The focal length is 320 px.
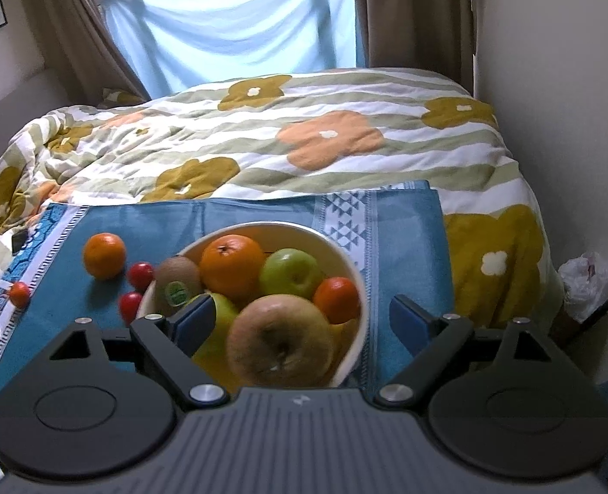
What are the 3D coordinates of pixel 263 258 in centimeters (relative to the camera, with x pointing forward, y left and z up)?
(28.4, 3.6, -1.0)

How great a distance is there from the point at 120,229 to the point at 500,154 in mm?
775

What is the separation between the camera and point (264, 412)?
0.178 feet

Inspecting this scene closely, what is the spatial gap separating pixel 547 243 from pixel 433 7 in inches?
42.71

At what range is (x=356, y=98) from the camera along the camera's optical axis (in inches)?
37.03

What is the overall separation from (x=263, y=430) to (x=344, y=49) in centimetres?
162.6

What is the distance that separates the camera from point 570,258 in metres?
0.616

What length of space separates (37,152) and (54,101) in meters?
0.644

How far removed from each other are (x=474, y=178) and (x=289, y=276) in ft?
1.792

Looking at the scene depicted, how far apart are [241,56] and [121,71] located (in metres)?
0.696

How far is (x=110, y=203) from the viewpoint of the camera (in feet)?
2.683

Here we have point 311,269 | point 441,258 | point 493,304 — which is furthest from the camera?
point 493,304

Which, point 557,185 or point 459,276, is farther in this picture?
point 557,185

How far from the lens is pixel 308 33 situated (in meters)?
1.284

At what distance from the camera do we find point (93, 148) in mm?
1032

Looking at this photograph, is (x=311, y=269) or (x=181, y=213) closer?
(x=311, y=269)

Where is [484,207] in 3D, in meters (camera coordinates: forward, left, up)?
(0.554, -0.352, 0.070)

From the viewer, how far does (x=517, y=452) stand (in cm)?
3.6

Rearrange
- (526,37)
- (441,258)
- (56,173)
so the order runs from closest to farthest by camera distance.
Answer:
(441,258) < (526,37) < (56,173)

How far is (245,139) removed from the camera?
863 mm

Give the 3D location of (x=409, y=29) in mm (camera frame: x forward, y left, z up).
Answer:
(1065, -448, 895)

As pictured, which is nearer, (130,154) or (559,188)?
(559,188)

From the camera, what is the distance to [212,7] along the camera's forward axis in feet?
3.896
